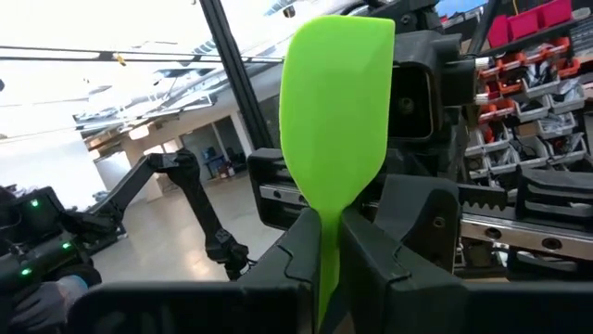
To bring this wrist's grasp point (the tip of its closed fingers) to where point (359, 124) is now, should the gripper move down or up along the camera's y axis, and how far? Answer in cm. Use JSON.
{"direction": "up", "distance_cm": 3.3}

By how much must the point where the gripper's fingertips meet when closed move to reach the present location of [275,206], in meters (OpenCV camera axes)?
(-0.026, 0.007, 0.105)

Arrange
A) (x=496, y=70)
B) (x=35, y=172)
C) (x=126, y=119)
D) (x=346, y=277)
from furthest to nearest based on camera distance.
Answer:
1. (x=126, y=119)
2. (x=35, y=172)
3. (x=496, y=70)
4. (x=346, y=277)

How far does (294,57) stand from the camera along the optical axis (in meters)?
0.093

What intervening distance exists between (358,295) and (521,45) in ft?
7.275

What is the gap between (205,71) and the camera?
5.047 m

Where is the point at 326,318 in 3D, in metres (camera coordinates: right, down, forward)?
(0.010, 0.051, 0.104)

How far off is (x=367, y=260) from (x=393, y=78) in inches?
4.26

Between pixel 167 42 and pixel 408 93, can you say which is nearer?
pixel 408 93

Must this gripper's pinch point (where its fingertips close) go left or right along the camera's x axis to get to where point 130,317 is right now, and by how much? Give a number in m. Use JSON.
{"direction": "left", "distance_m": 0.031}

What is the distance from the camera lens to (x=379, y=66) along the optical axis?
90mm

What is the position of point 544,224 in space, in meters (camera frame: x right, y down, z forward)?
(0.109, 0.024, 0.132)

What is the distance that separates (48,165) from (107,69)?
5.216ft

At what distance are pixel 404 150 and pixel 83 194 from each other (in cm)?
531.9

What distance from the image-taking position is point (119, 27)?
3.813m

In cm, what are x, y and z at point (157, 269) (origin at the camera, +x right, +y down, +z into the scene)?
(-164.6, 116.6, 353.0)

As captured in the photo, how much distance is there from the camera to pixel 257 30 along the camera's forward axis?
4.416 meters

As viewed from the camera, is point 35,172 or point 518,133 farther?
point 35,172

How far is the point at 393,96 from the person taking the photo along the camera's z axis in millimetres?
155

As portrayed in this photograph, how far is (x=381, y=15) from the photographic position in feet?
0.658

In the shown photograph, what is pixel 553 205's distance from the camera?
0.416 feet

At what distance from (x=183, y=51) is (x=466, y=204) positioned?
16.944ft

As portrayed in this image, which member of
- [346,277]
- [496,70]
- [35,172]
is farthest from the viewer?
[35,172]

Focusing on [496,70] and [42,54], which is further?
[42,54]

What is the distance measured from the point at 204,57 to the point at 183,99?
0.844 meters

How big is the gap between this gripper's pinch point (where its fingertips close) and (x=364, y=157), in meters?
0.029

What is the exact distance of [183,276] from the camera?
322.3cm
